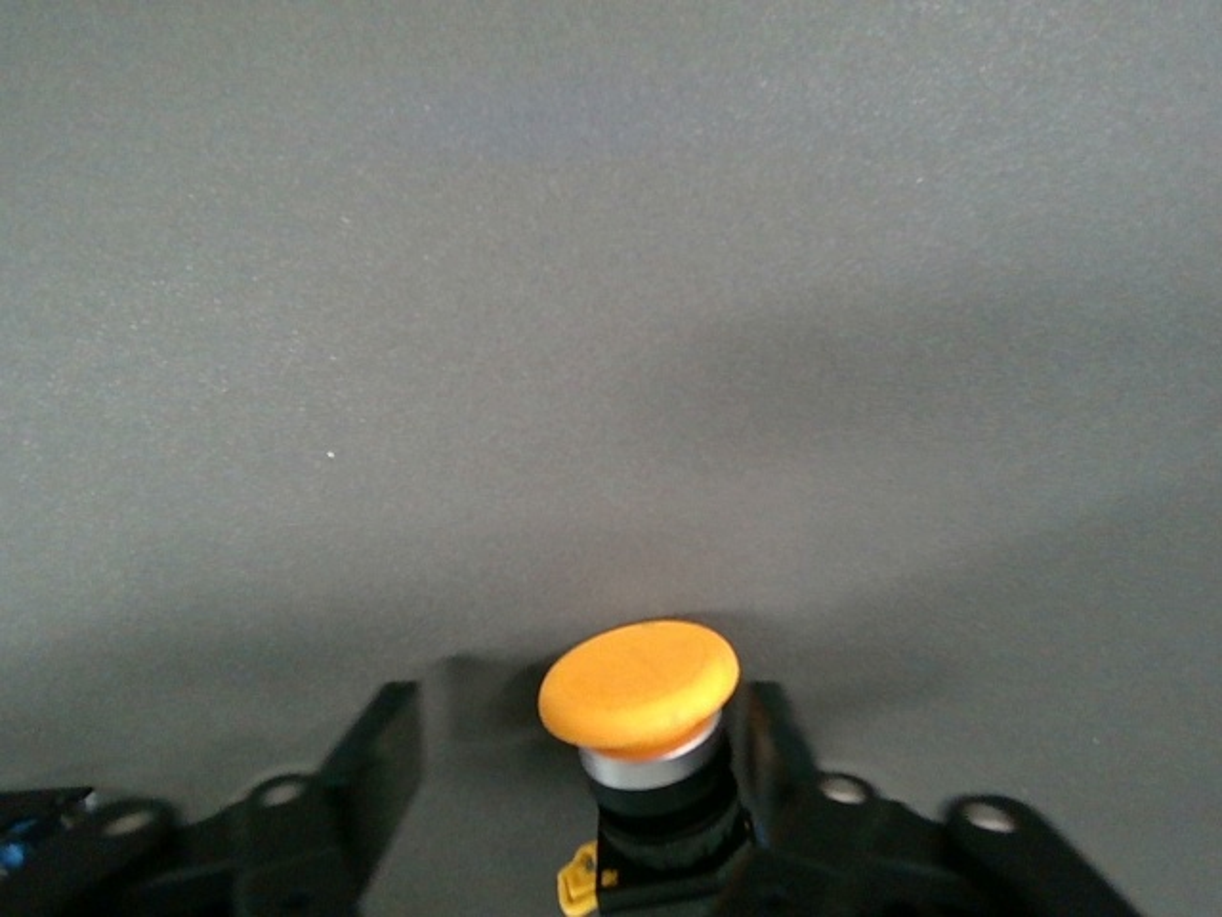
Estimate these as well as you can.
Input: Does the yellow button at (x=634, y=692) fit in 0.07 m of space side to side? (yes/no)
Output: Yes
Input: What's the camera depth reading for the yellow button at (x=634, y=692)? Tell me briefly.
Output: The yellow button at (x=634, y=692) sits about 0.136 m away.
